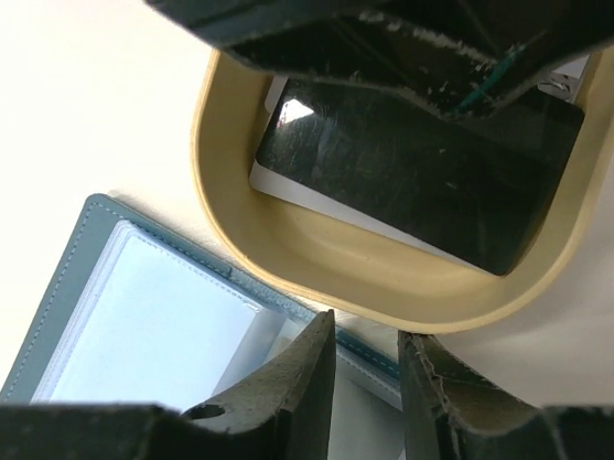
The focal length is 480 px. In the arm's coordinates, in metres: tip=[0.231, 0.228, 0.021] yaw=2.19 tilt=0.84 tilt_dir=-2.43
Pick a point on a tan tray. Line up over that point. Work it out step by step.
Tan tray: pixel (319, 258)
Where the gripper would land: (369, 314)
Error right in the picture ≈ -0.015 m
Error up in the picture ≈ 0.019 m
Picture right, in the arm's axes = (cos(yaw), sin(yaw)) = (cos(2.19), sin(2.19)) = (-0.580, 0.814)
Picture up, in the arm's axes = (-sin(yaw), cos(yaw)) = (-0.814, -0.580)
Move = error right × picture right + error up × picture up = -0.015 × (-0.580, 0.814) + 0.019 × (-0.814, -0.580) = (-0.007, -0.023) m
Target = tip + move = (0.231, 0.228) + (-0.007, -0.023) = (0.224, 0.205) m
Length of the move = √((-0.007)² + (-0.023)²) = 0.024 m
Lined up to begin with (within 0.02 m)? 0.024 ≥ 0.02, so no
